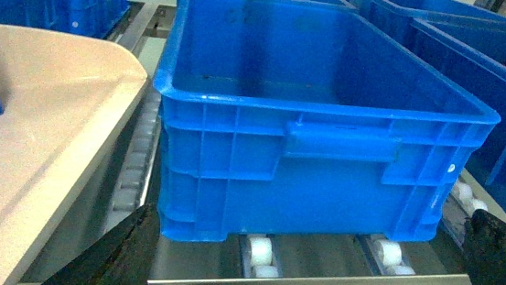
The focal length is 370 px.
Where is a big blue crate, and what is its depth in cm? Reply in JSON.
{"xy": [306, 125], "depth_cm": 31.8}
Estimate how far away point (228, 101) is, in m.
0.296
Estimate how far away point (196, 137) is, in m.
0.315
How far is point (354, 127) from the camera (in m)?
0.328
